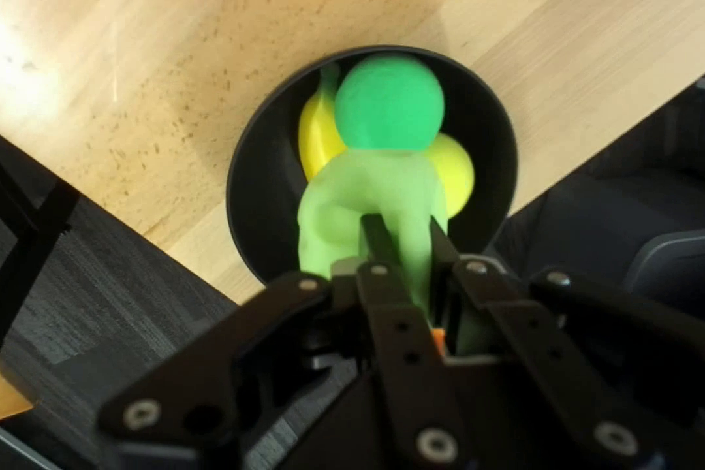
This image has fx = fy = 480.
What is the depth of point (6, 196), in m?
0.747
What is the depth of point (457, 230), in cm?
29.0
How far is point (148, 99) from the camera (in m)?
0.286
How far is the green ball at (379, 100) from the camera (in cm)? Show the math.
Physical size ≈ 5.3 cm
Edges: (336, 99), (444, 103)
Apparent size = √((444 - 336)² + (103 - 99)²) = 108 px
Depth = focal length · physical size / apparent size = 480 · 5.3 / 108 = 23.6 cm
